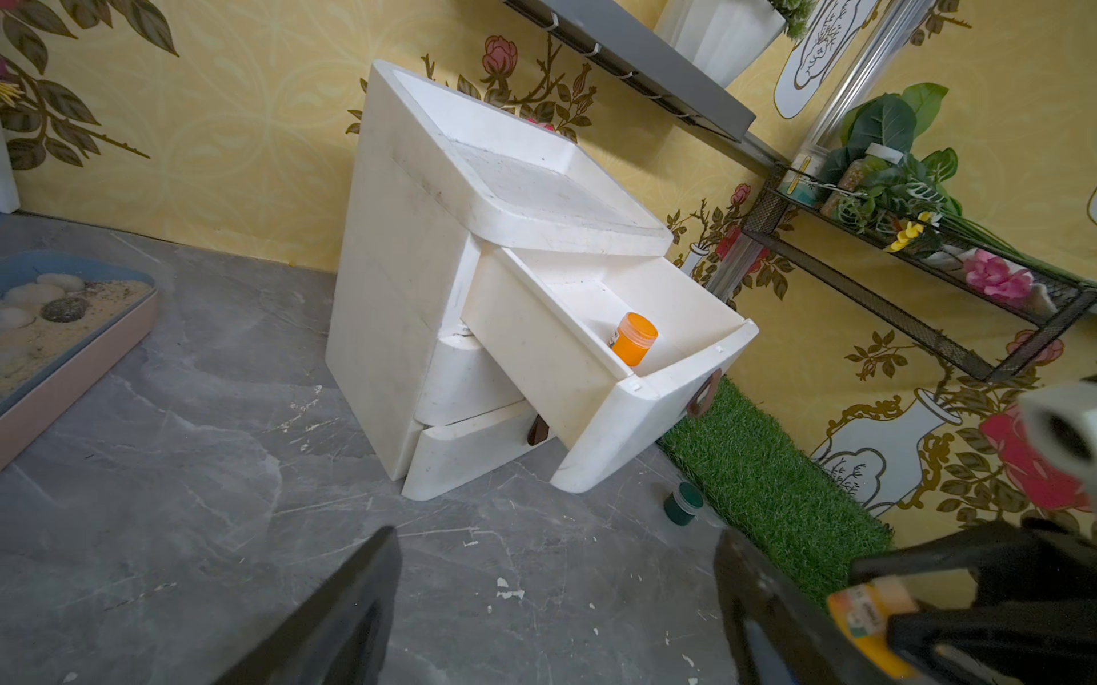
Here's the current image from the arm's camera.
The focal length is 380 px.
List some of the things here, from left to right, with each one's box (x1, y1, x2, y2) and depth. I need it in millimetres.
- white plastic drawer cabinet: [326, 61, 757, 499]; 252 mm
- pink flower: [482, 35, 518, 79]; 514 mm
- gray shelf: [503, 0, 787, 176]; 395 mm
- white plant pot: [656, 0, 786, 88]; 443 mm
- green artificial grass mat: [659, 378, 892, 607]; 573 mm
- white plant pot: [811, 389, 962, 517]; 650 mm
- pink flower: [964, 249, 1033, 306]; 485 mm

